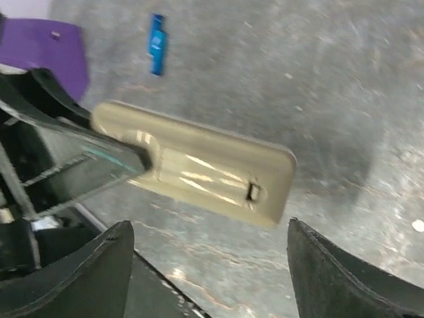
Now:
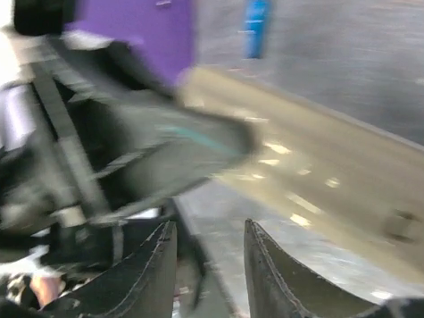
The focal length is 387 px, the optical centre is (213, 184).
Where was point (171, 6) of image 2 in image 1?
[63, 38]
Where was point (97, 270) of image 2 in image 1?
[21, 272]
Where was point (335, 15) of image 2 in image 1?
[221, 41]
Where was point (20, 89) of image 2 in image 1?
moved
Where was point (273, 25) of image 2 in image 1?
[172, 50]
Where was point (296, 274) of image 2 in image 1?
on the gripper
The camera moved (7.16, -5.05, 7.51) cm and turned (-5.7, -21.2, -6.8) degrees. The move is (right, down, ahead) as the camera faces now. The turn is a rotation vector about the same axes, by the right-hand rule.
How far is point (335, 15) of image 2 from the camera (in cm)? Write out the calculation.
In image 1: (221, 41)
Lens distortion: small
Corrected for the turn = (221, 41) rotated by (5.7, 21.2, 6.8) degrees = (399, -9)
Parallax in x = 399 - 335 = 64 px
Pixels from centre = 399 - 213 = 186 px
Depth = (focal length * move right - pixels from centre * move ahead) / parallax = (387 * 7.16 - 186 * 7.51) / 64 = (2770.92 - 1396.86) / 64 = 1374.06 / 64 = 21.5 cm
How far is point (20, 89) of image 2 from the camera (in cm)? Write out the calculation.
In image 1: it moved, so can't triangulate
Depth by eye ≈ 19.9 cm
